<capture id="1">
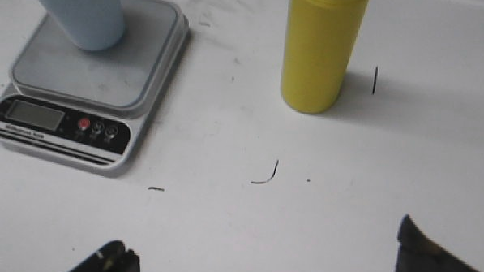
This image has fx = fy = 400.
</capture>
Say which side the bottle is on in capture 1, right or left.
Right.
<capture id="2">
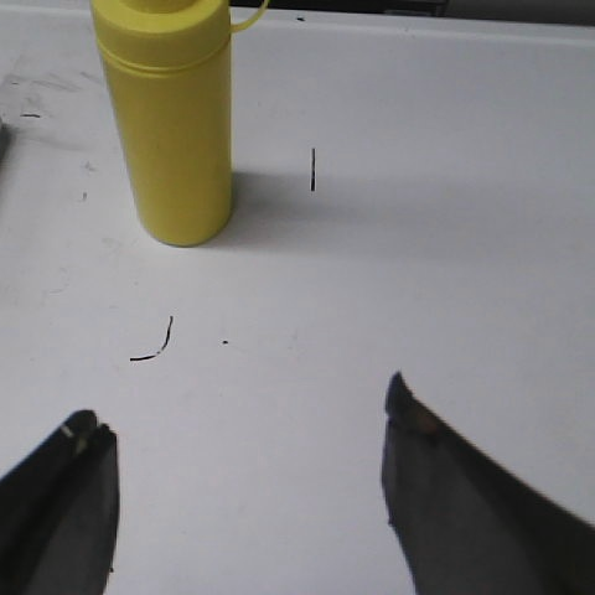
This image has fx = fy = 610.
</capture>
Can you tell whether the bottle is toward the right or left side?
Left.
